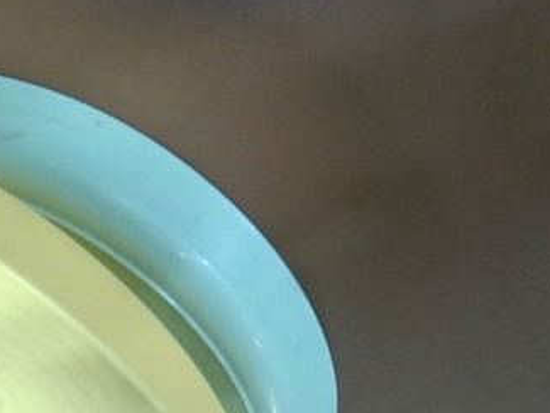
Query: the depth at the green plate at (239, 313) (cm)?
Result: 15.3cm
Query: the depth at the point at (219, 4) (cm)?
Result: 13.3cm
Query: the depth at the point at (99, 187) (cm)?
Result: 14.7cm
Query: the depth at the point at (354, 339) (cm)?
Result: 16.7cm
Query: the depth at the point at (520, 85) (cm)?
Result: 12.2cm
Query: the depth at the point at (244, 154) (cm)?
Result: 14.9cm
